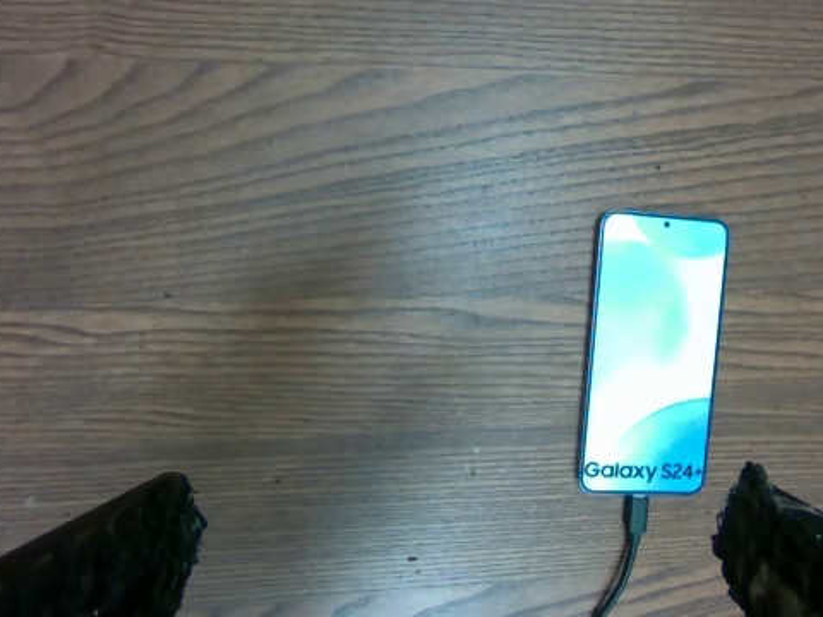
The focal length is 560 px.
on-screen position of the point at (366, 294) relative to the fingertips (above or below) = above
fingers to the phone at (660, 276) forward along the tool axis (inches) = 8.4
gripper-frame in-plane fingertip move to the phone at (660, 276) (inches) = right: 4.2 / down: 1.8
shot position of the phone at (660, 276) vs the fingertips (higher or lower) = higher
